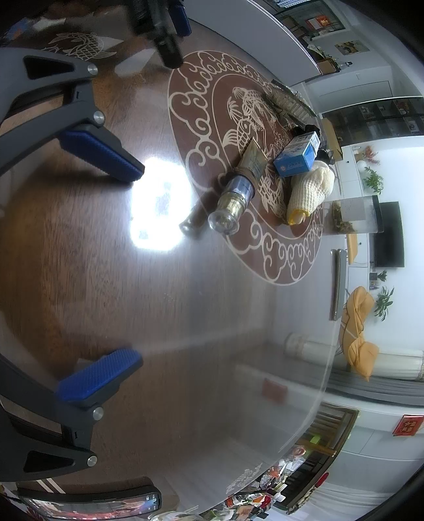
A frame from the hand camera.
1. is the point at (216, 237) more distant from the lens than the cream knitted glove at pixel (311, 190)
Nope.
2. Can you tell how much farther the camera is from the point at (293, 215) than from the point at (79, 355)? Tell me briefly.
About 111 millimetres.
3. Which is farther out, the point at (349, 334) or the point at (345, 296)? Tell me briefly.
I'd go with the point at (345, 296).
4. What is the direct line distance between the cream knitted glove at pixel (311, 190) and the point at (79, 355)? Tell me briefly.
roughly 264 millimetres
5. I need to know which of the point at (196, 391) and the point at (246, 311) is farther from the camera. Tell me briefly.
The point at (246, 311) is further.
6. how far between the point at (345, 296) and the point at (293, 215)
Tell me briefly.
Best guess: 2245 millimetres.
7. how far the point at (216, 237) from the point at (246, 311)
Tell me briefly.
My estimate is 75 millimetres.
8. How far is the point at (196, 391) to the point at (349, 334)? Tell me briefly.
Somewhere around 1838 millimetres.
